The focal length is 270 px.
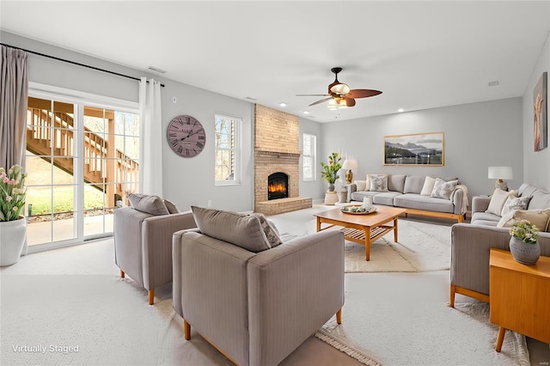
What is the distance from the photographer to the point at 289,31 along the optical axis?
2.91m

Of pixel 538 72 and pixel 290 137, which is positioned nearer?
pixel 538 72

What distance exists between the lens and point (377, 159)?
24.0 feet

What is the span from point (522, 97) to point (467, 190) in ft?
6.82

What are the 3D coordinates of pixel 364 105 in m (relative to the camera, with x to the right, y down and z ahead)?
(2.06, -1.79, 6.12)

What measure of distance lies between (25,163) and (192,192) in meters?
2.33

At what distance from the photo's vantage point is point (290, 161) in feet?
23.7

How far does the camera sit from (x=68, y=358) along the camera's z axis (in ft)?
5.00

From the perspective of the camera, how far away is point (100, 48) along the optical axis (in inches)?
135

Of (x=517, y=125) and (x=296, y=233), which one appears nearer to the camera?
(x=296, y=233)

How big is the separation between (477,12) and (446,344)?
2.90 meters

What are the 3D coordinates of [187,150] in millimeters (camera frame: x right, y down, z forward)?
(-1589, -587, 4859)

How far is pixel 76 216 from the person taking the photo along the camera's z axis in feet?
12.2

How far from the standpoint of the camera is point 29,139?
11.3 feet

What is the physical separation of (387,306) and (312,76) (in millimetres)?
3494

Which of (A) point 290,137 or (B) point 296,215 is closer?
(B) point 296,215

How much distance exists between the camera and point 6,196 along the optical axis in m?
2.87

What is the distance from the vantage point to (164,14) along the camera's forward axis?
265 centimetres

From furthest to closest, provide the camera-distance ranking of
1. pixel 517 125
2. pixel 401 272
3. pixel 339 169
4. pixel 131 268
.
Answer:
pixel 339 169, pixel 517 125, pixel 401 272, pixel 131 268

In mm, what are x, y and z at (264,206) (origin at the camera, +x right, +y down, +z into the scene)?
(-245, 539, 6078)

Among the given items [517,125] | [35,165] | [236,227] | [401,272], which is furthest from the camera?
[517,125]

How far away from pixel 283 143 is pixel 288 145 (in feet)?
0.72

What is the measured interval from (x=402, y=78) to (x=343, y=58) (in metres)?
1.39
